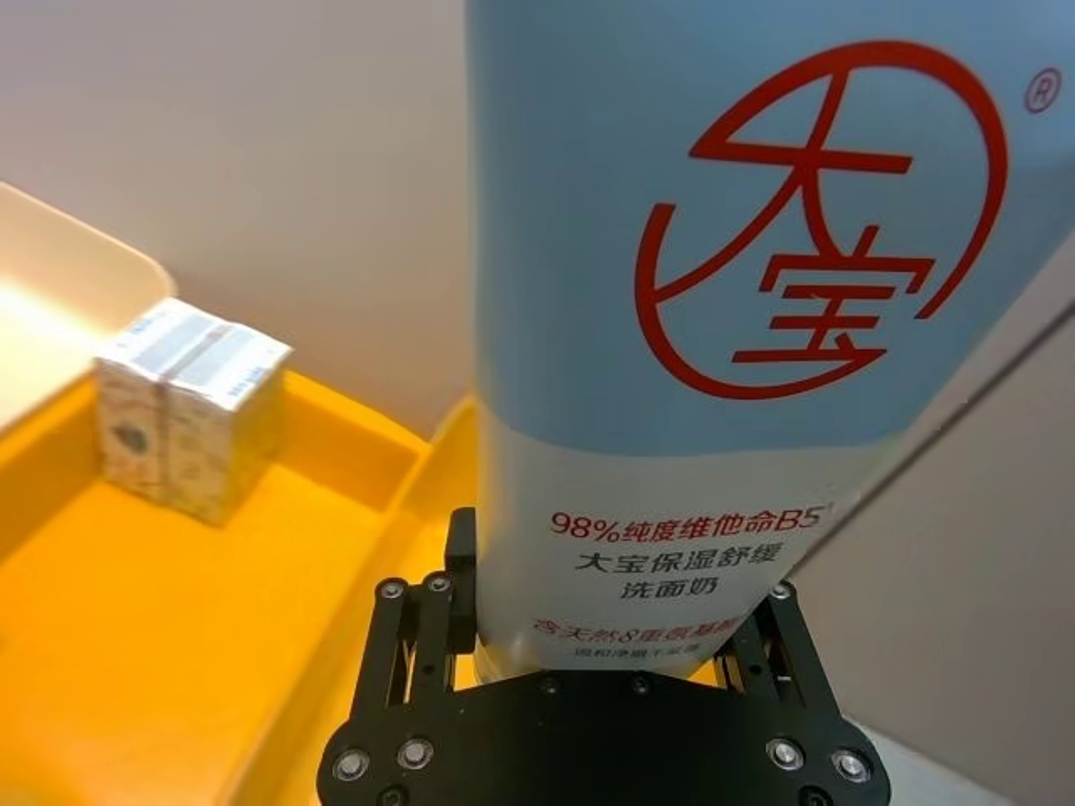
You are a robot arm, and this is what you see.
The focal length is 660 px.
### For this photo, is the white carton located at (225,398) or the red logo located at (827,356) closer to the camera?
That's the red logo.

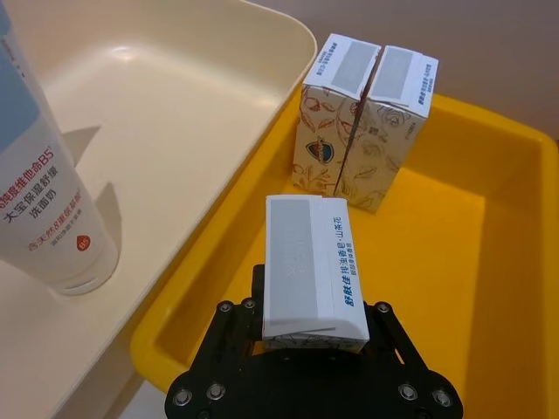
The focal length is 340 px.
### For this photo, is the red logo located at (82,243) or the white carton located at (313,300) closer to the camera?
That's the white carton.

